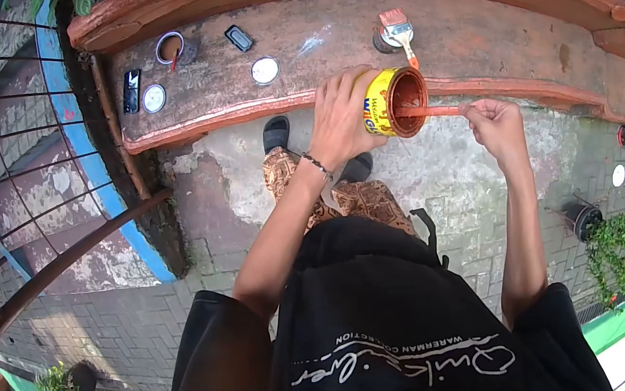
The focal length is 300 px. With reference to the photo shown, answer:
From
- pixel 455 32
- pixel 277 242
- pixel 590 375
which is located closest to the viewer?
pixel 590 375

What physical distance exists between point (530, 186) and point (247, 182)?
1.253 m

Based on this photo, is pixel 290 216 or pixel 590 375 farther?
pixel 290 216

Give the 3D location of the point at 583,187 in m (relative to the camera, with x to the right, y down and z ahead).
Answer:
(1.808, -0.122, 1.394)

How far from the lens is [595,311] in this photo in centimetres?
187.5

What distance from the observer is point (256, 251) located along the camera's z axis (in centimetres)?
40.5

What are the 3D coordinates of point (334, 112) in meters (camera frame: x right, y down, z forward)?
(0.028, -0.119, 0.417)

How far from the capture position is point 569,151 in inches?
53.15

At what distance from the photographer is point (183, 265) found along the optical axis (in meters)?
1.447

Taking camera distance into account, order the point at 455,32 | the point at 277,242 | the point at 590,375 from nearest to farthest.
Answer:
1. the point at 590,375
2. the point at 277,242
3. the point at 455,32

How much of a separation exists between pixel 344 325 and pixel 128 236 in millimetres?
1253

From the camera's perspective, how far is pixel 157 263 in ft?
4.177

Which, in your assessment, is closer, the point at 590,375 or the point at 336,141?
the point at 590,375

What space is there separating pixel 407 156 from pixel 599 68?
114.6 cm

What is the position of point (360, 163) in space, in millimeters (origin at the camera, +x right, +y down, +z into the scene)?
(216, -148, 1345)

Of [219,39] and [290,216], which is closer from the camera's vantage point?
[290,216]

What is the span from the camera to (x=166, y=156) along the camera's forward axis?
1.321 meters

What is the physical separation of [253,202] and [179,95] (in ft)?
2.115

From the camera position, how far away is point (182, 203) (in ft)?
4.672

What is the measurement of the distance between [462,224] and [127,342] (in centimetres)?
241.9

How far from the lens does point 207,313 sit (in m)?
0.308

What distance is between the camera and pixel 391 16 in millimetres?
738

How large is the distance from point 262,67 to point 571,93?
1280 mm
